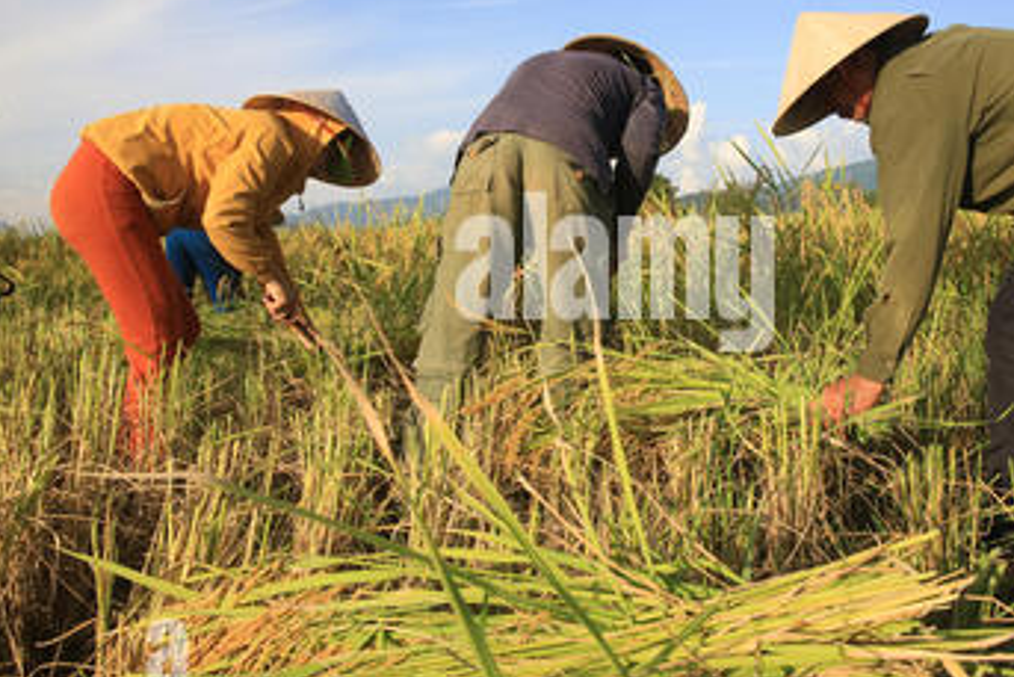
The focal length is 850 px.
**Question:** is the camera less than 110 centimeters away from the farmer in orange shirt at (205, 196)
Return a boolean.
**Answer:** False

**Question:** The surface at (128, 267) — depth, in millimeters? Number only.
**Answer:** 2005

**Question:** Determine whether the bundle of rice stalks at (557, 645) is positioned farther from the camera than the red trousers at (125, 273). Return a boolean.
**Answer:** False

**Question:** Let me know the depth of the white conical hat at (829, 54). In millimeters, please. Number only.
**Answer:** 1697

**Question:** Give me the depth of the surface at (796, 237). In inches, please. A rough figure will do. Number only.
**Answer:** 99

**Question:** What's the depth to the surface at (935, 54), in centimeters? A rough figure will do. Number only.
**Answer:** 164

